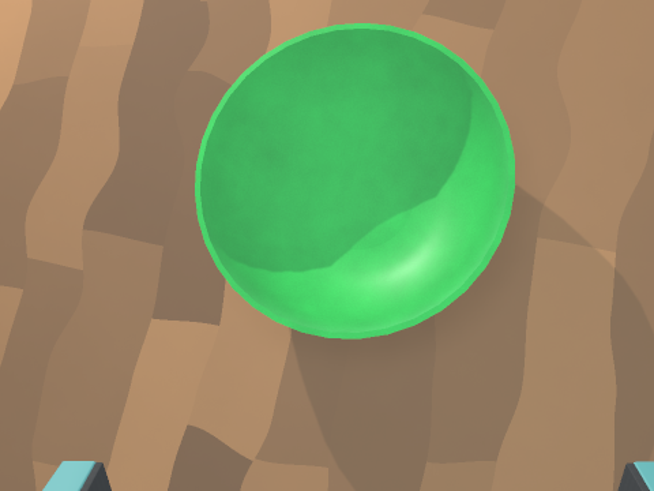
> Check the distance from my fingertips to the bowl at <354, 180>.
21.4 centimetres.
> Check whether the spot at <301, 377> sits less than 10 centimetres away from the jaw tips. Write 1 for yes and 0 for no.
0
> Does reaching the spot at <149, 293> mean moving the hand left or right?
Left.
